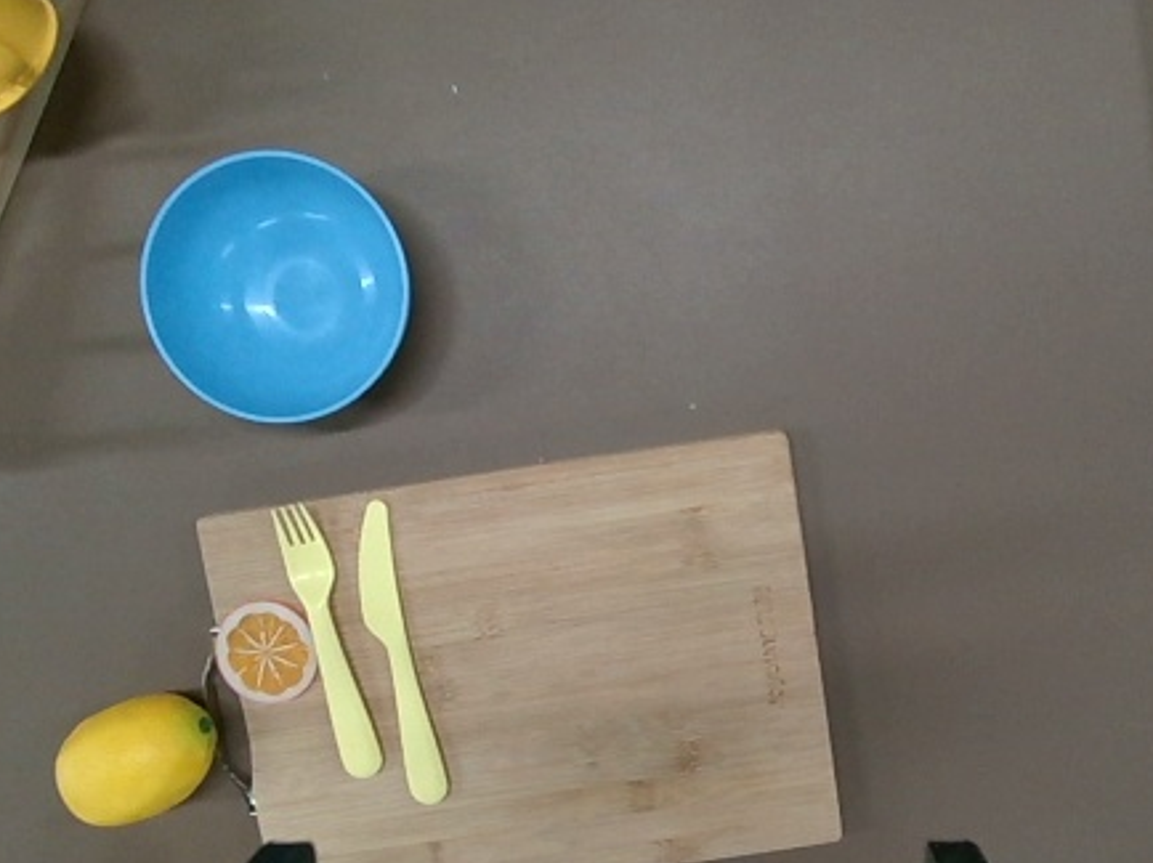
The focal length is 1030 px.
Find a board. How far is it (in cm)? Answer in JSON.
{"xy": [604, 654], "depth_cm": 57.2}
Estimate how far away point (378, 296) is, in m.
0.55
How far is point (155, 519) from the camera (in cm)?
57.8
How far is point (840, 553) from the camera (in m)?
0.58
